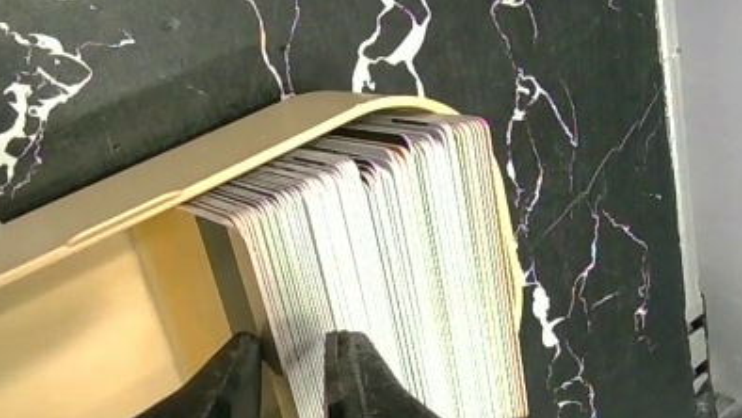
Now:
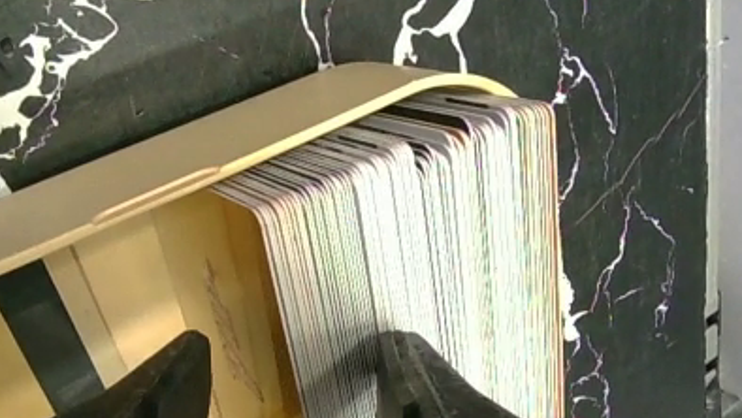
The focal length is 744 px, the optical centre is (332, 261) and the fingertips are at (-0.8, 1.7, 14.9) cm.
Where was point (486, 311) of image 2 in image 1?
[441, 313]
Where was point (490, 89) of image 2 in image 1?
[432, 108]
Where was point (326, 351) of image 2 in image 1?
[292, 350]
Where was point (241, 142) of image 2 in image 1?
[204, 166]
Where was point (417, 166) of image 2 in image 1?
[362, 180]
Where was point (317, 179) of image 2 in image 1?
[271, 195]
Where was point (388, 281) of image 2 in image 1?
[343, 286]
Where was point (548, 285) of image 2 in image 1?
[501, 287]
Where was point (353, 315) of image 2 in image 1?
[312, 317]
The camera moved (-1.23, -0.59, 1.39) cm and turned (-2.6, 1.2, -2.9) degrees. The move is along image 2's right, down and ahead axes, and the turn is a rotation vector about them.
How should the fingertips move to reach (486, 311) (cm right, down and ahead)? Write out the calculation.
Match in image 1: (441, 313)
Lens distortion: small
With the camera's turn undone = (441, 313) rotated by (2.6, -1.2, 2.9) degrees = (423, 284)
Shift in x = 423 − 486 = -63 px
Pixels from centre = 423 − 332 = 91 px
Depth = (focal length × move right − pixels from centre × move ahead) ÷ shift = (744 × (-1.23) − 91 × 1.39) ÷ (-63) = (-915.12 − 126.49) ÷ (-63) = -1041.61 ÷ (-63) = 16.5 cm
Right of the camera = (x − centre x) × depth ÷ focal length = (486 − 332) × 16.5 ÷ 744 = 3.4 cm
Down from the camera = (y − centre y) × depth ÷ focal length = (311 − 261) × 16.5 ÷ 744 = 1.1 cm
From the fingertips = (right, down, depth) − fingertips = (3.4, 1.1, 16.5) − (-0.8, 1.7, 14.9) = (4.2, -0.6, 1.6) cm
Would closing now pinch that exact spot? maybe
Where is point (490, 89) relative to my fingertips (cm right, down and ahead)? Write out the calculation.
Match in image 1: (432, 108)
Lens distortion: small
With the camera's turn undone = (432, 108) rotated by (2.6, -1.2, 2.9) degrees = (426, 78)
Shift in x = 426 − 490 = -64 px
Pixels from centre = 426 − 332 = 94 px
Depth = (focal length × move right − pixels from centre × move ahead) ÷ shift = (744 × (-1.23) − 94 × 1.39) ÷ (-64) = (-915.12 − 130.66) ÷ (-64) = -1045.78 ÷ (-64) = 16.3 cm
Right of the camera = (x − centre x) × depth ÷ focal length = (490 − 332) × 16.3 ÷ 744 = 3.5 cm
Down from the camera = (y − centre y) × depth ÷ focal length = (89 − 261) × 16.3 ÷ 744 = -3.8 cm
From the fingertips = (right, down, depth) − fingertips = (3.5, -3.8, 16.3) − (-0.8, 1.7, 14.9) = (4.3, -5.5, 1.4) cm
Would closing now pinch that exact spot? no
